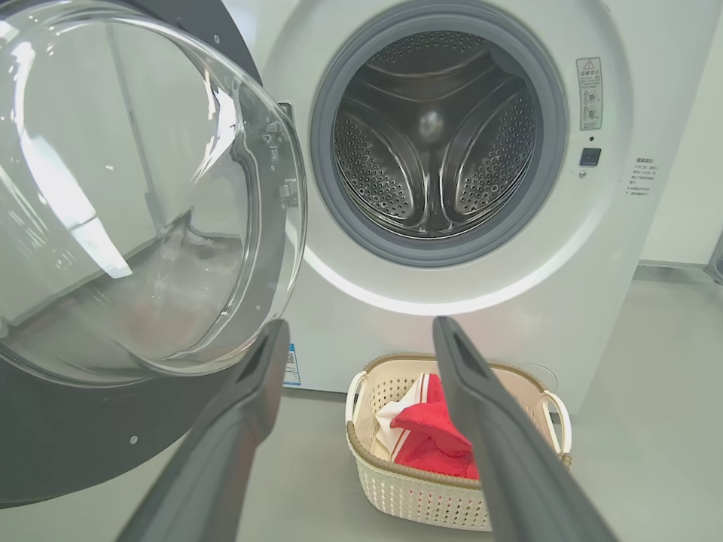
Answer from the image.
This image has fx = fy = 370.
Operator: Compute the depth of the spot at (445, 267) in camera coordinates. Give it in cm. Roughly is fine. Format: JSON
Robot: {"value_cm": 57}
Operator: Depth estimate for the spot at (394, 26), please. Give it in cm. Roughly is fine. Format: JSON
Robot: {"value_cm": 44}
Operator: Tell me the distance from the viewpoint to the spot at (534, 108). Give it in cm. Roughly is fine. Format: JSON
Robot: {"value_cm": 47}
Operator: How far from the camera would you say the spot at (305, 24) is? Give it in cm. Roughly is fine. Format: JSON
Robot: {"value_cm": 44}
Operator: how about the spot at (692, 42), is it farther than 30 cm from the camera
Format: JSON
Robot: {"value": true}
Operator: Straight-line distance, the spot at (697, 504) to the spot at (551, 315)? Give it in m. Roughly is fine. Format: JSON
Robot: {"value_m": 0.44}
